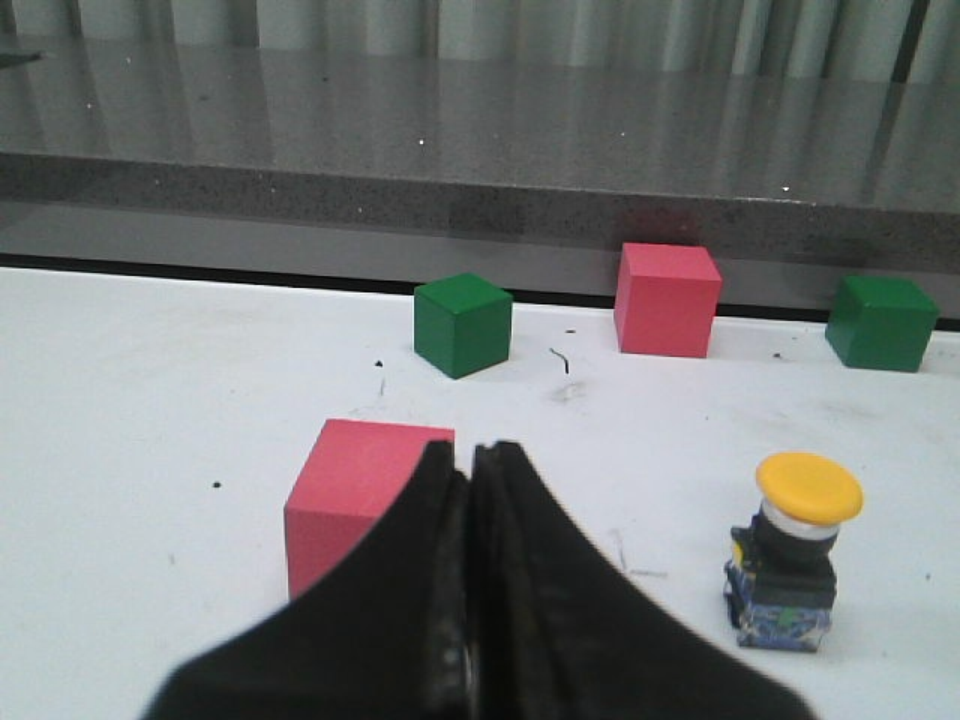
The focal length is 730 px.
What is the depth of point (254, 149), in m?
0.609
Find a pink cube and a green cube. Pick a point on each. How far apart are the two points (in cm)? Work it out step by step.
Pink cube: pixel (668, 284), depth ≈ 49.8 cm
Green cube: pixel (461, 314), depth ≈ 46.6 cm
Gap in the image plane ≈ 14.1 cm
Depth gap = 49.8 − 46.6 = 3.2 cm
Straight-line distance = √(gap in the image plane² + depth gap²) = √(14.1² + 3.2²) = 14.5 cm
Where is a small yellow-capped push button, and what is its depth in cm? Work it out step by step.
Position in the image: (812, 488)
Edges: (761, 489), (861, 489)
Apparent size = 861 − 761 = 100 px
Real size ≈ 3.7 cm
Distance = focal length × real size ÷ apparent size = 730 × 3.7 ÷ 100 = 27.0 cm
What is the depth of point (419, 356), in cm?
51.0
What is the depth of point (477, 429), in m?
0.437
